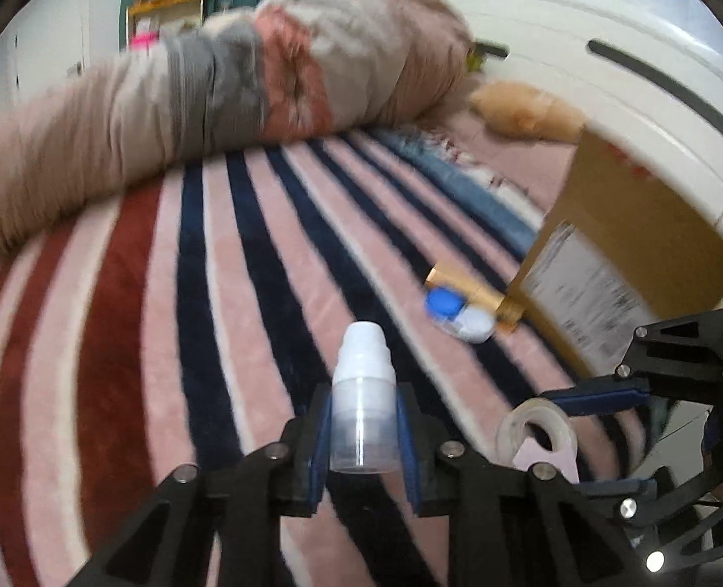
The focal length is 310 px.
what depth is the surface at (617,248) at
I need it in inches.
6.0 inches
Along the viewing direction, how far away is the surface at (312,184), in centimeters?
38.6 centimeters
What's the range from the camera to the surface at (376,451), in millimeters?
96 millimeters
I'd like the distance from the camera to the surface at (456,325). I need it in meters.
0.230 meters
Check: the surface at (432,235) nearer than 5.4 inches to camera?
Nope
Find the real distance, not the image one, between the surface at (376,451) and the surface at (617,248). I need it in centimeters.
19.8 centimeters
